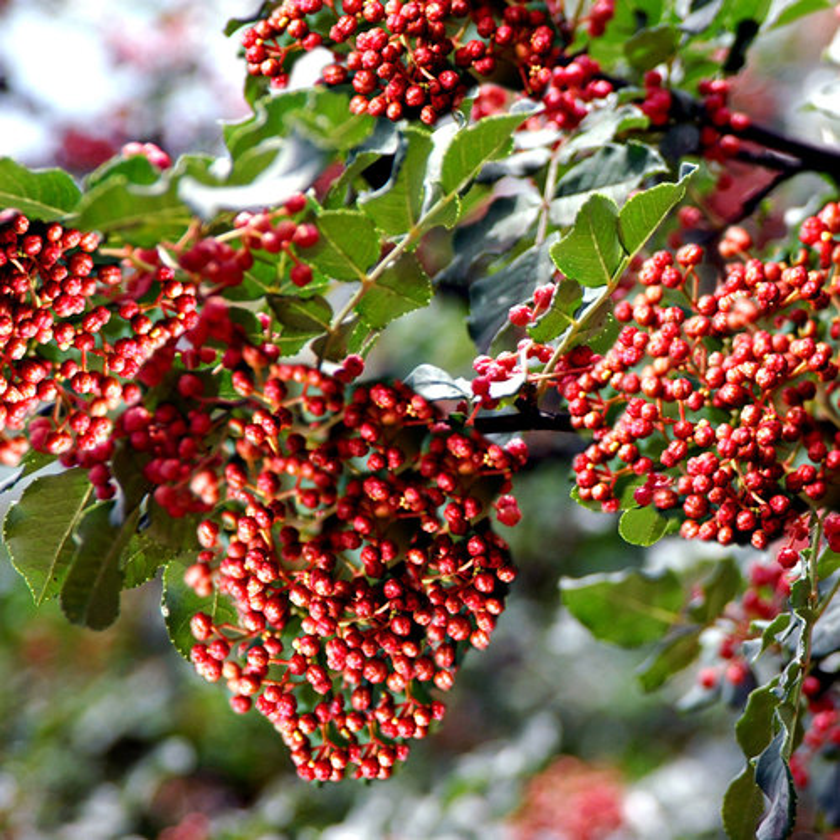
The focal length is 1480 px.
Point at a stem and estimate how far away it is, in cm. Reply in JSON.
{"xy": [807, 632], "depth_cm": 39.8}
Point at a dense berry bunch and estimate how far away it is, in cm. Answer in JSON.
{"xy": [348, 565], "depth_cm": 41.0}
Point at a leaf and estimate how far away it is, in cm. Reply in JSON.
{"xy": [256, 178], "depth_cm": 33.9}
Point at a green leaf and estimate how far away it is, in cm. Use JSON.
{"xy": [98, 568], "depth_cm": 37.3}
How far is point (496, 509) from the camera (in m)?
0.410
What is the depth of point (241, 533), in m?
0.386
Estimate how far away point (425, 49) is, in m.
0.433
